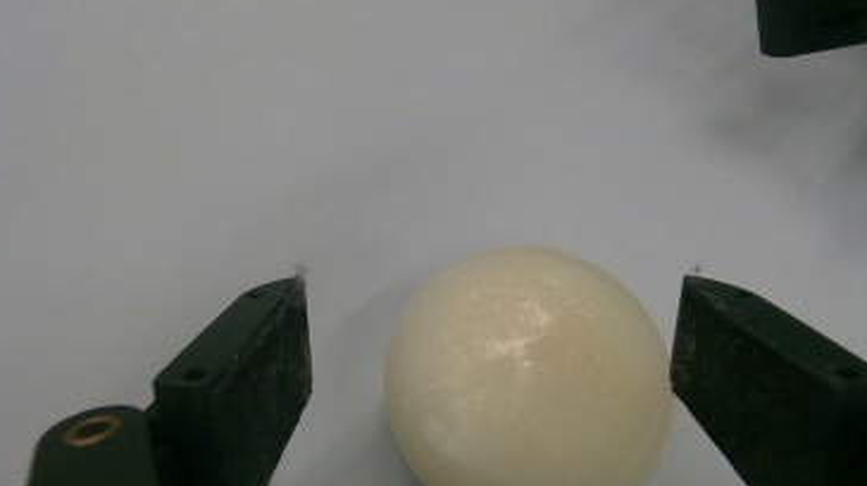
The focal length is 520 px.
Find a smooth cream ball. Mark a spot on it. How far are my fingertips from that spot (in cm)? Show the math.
Where the fingertips would meet: at (482, 313), depth ≈ 11.4 cm
Smooth cream ball: at (532, 399), depth ≈ 10.9 cm
Ahead = object depth - fingertip depth = 10.9 - 11.4 = -0.5 cm
Right of the fingertips ≈ 1.0 cm
Down from the fingertips ≈ 1.8 cm
Straight-line distance = sqrt(ahead^2 + right^2 + down^2) = sqrt((-0.5)^2 + 1.0^2 + 1.8^2) = 2.1 cm
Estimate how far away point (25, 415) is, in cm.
13.8
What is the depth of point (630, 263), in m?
0.170
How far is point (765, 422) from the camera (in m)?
0.075
